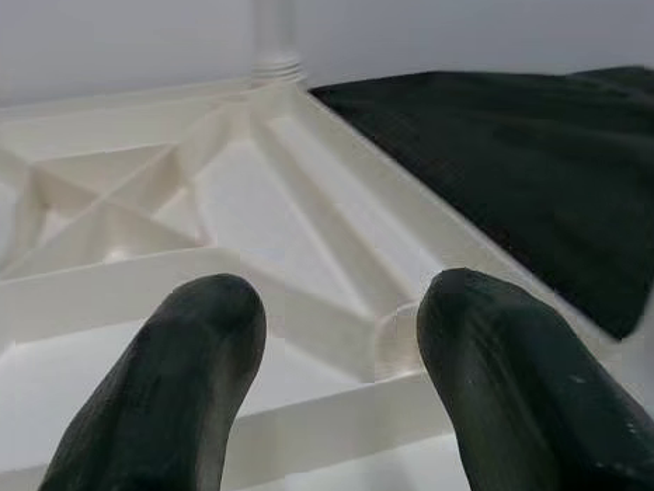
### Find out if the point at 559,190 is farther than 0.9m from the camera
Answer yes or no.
no

